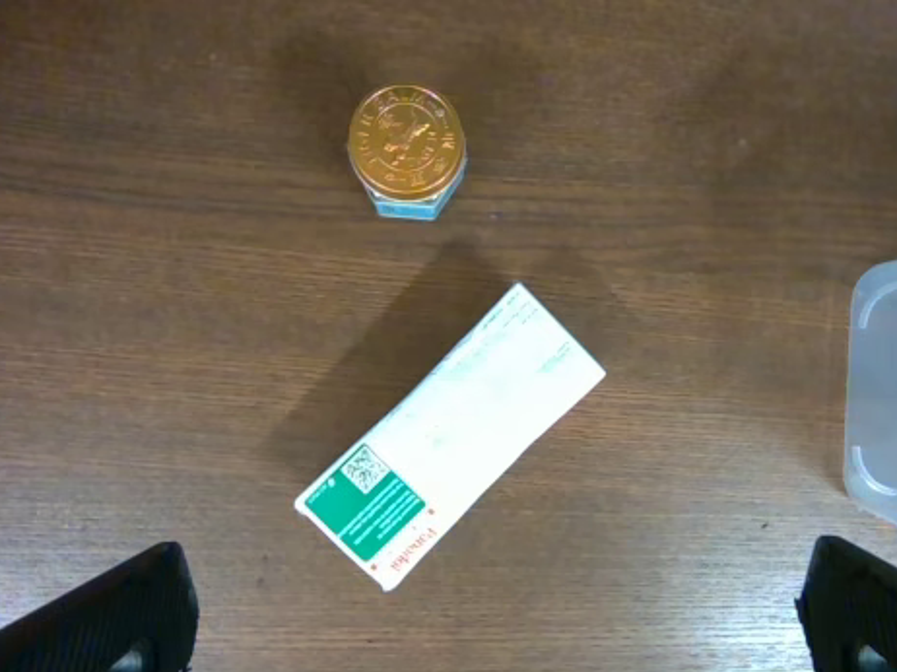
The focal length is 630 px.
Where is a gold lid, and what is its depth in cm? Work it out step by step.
Pixel: (406, 136)
Edges: (350, 142), (463, 142)
Apparent size = 463 - 350 = 113 px
Actual size ≈ 3.9 cm
Distance from the camera = focal length × actual size / apparent size = 630 × 3.9 / 113 = 21.7 cm
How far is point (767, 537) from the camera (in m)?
0.29
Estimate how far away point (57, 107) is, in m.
0.25
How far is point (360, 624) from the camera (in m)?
0.27
